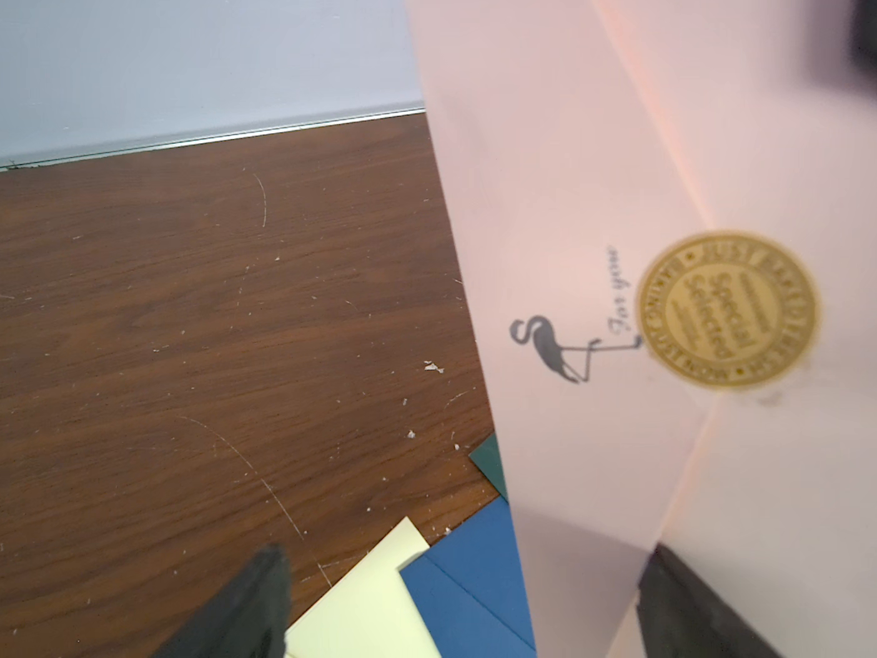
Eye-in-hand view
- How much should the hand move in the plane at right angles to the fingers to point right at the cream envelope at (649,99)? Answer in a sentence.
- The move is 1.1 inches right and 3.4 inches up.
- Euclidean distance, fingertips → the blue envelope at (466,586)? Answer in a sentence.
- That's about 7.3 inches.
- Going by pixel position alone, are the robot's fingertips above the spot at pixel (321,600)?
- Yes.
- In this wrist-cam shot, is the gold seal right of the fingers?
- Yes
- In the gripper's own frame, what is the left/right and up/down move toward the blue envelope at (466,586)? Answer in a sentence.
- To center the blue envelope at (466,586) on the tool axis, the gripper moves 0.1 inches right and 6.3 inches down.
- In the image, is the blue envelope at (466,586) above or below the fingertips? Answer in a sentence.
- In the image, the blue envelope at (466,586) is below the fingertips.
